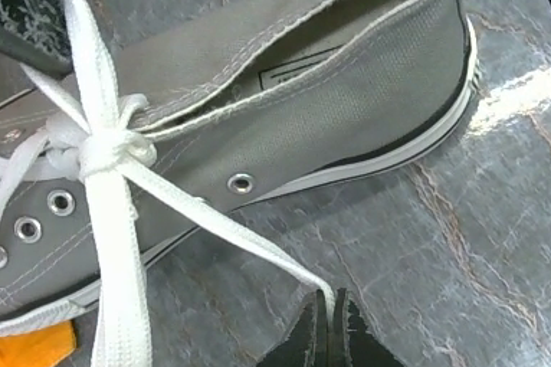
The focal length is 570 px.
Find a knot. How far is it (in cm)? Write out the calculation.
Location: (105, 147)
Endpoints: (79, 157), (150, 142)
Apparent span = √((150 - 79)² + (157 - 142)²) = 73 px
Real span ≈ 1.9 cm
Depth = focal length · real span / apparent span = 570 · 1.9 / 73 = 14.8 cm
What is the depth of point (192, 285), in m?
0.226
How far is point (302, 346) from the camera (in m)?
0.106
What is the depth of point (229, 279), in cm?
22.2
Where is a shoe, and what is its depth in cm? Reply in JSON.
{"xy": [328, 78], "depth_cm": 15.5}
